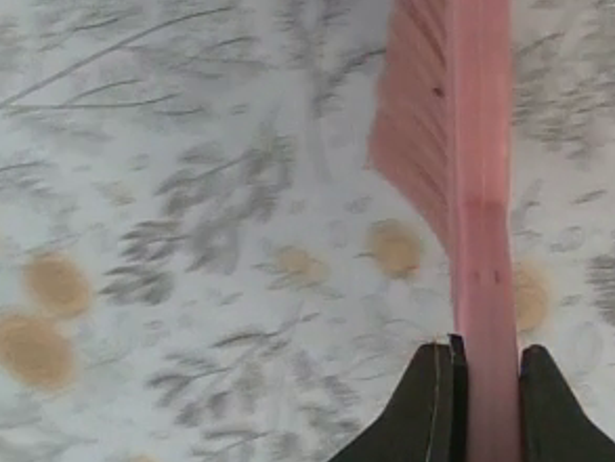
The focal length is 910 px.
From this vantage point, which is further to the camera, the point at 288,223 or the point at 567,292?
the point at 288,223

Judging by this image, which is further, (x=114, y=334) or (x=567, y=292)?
(x=114, y=334)

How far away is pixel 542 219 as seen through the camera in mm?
267

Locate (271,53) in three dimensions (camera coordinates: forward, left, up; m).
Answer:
(0.284, 0.009, 0.054)

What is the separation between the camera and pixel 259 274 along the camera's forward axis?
1.070 ft

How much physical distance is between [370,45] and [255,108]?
47 millimetres

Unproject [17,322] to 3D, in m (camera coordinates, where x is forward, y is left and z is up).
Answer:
(0.392, 0.112, -0.037)

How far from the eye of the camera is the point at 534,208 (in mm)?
267

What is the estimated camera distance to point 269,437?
0.362 metres

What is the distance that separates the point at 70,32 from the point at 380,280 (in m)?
0.128

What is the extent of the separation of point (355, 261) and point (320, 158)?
3.7 centimetres

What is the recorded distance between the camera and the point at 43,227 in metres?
0.361

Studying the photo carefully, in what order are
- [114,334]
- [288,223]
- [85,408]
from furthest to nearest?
[85,408]
[114,334]
[288,223]

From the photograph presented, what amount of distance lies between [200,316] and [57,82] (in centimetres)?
9.4

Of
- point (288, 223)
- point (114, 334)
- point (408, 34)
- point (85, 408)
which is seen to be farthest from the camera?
point (85, 408)

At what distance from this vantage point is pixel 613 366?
27.9 cm

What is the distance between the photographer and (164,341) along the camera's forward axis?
0.361 metres

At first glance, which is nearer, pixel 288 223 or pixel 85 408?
pixel 288 223

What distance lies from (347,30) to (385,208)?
0.058 metres

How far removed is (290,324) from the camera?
12.99 inches

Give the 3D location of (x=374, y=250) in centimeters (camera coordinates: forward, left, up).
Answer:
(30.0, -2.3, -0.7)

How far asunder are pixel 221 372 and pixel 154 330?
0.030 meters

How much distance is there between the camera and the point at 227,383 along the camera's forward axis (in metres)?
0.358
